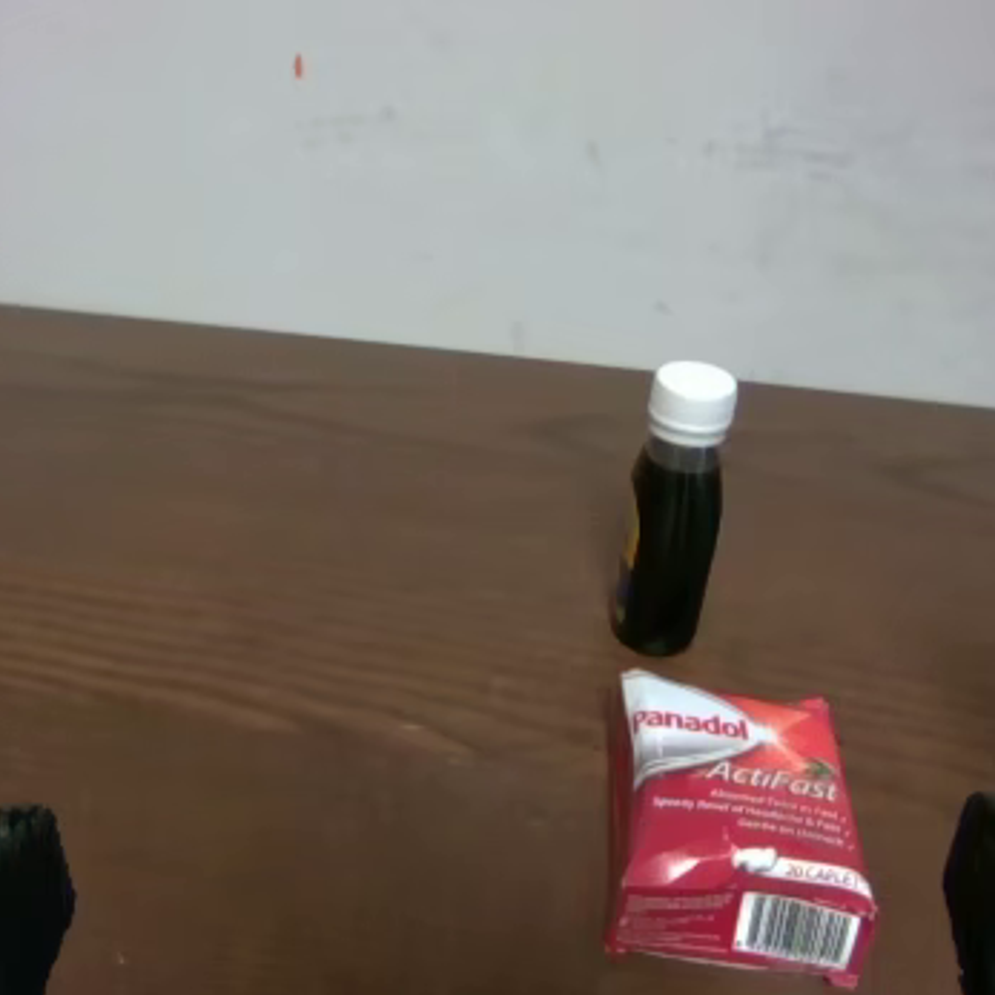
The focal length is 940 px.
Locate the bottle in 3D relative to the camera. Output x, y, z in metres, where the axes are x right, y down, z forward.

(0.067, 0.003, 0.339)

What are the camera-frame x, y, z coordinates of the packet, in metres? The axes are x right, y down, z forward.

(0.069, 0.100, 0.249)

